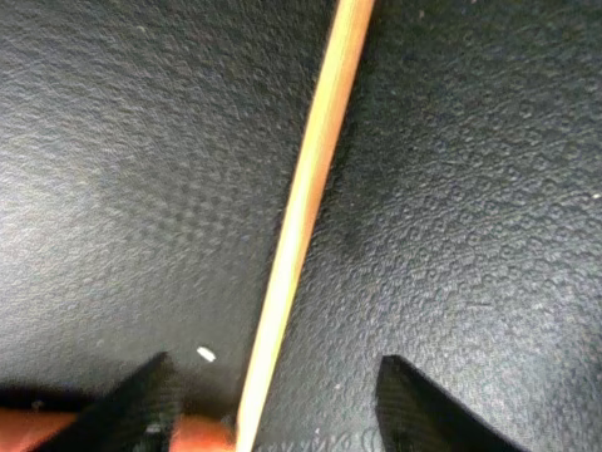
Could you estimate how far pixel (42, 374) is from the camera? Write numbers in words.
Fifteen centimetres.
which is nearer, pixel (316, 107) or pixel (153, 299)
Pixel (316, 107).
Looking at this photo, what's the depth of pixel (553, 337)? Write numbers in words.
Twelve centimetres.
